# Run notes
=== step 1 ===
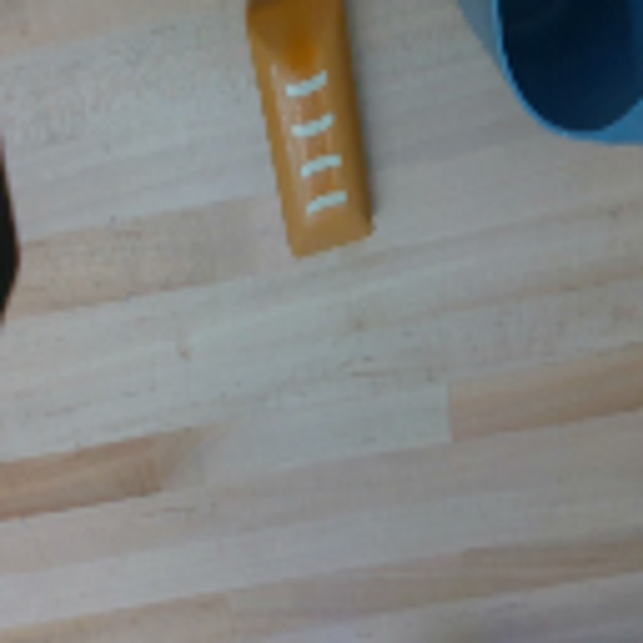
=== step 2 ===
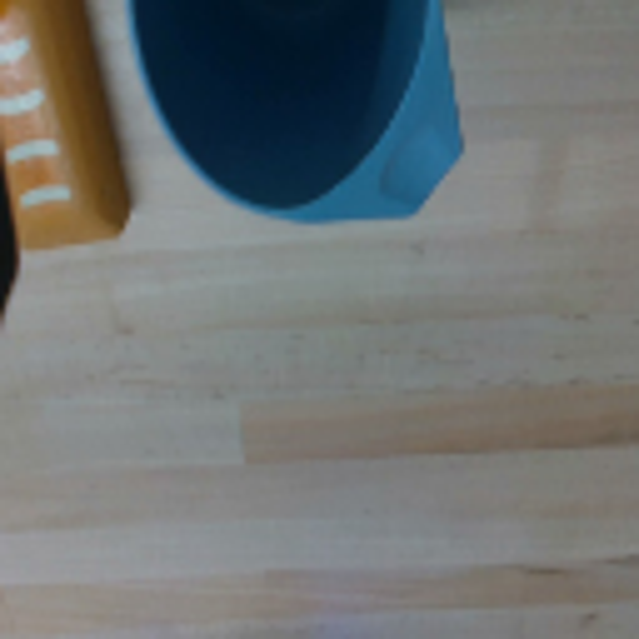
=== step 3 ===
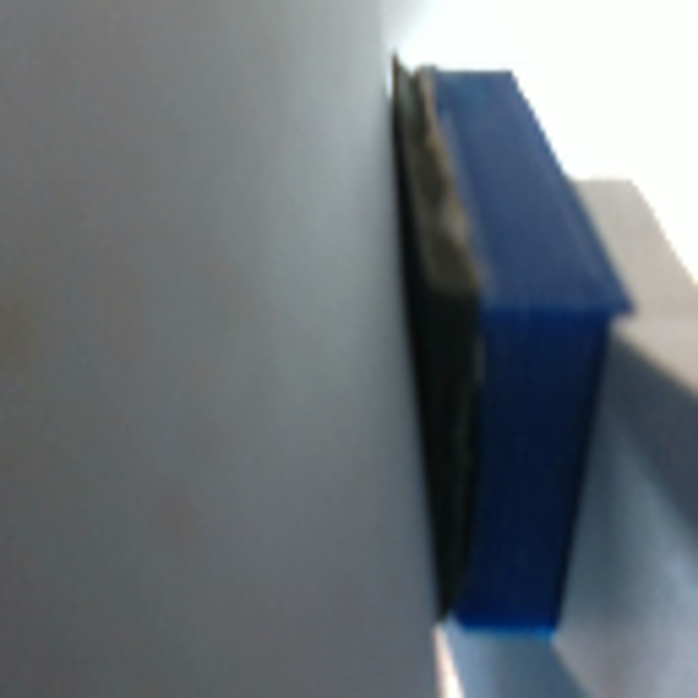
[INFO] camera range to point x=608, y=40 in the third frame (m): 0.57
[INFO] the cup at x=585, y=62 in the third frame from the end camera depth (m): 0.27
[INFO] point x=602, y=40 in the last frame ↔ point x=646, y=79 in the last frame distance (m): 0.05
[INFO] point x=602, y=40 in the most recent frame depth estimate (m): 0.57
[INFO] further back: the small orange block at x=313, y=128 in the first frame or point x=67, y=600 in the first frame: point x=67, y=600 in the first frame
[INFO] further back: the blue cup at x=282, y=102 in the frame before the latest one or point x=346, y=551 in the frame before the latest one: point x=346, y=551 in the frame before the latest one
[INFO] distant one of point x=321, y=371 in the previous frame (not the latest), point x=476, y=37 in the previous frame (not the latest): point x=321, y=371 in the previous frame (not the latest)
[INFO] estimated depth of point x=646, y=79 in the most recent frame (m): 0.58
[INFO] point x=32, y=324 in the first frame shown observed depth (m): 0.38
